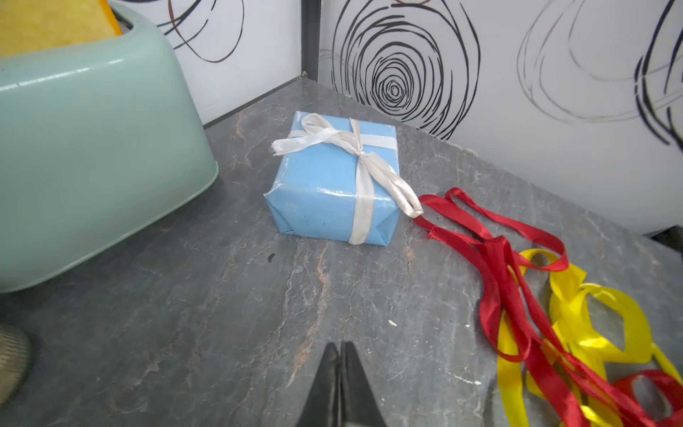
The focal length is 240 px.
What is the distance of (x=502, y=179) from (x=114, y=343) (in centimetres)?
53.9

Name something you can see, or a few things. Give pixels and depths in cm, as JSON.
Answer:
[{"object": "light-blue box", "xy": [332, 184], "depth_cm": 24.1}, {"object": "tied white bow", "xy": [354, 146], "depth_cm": 26.7}]

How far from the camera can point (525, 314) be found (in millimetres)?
260

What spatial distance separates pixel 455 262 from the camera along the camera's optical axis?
300 mm

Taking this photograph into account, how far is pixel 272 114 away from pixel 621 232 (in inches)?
23.35

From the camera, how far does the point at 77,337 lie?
209 millimetres

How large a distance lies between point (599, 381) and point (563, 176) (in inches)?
13.01

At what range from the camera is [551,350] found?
234 mm

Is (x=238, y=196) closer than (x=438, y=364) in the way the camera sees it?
No

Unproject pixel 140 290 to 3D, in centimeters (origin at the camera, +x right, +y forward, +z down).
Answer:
(-19.7, 23.6, 7.0)

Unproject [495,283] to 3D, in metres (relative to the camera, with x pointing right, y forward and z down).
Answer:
(0.176, 0.267, 0.071)

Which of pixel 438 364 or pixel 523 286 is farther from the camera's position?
pixel 523 286

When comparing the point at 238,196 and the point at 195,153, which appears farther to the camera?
the point at 238,196

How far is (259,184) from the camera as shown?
335 mm

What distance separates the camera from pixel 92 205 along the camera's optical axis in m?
0.210

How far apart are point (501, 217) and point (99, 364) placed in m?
0.476

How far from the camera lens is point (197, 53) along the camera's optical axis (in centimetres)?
36.7

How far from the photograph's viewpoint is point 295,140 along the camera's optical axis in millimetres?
263
